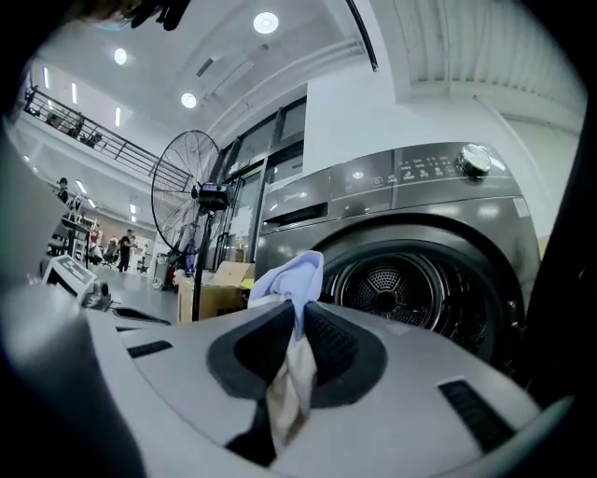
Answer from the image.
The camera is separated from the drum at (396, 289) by 21.1 inches.
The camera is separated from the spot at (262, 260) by 13.0 inches.
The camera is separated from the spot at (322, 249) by 10.2 inches.
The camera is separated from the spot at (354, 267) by 26.3 inches.
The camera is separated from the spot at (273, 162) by 97.3 inches.
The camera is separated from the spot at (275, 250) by 12.3 inches.
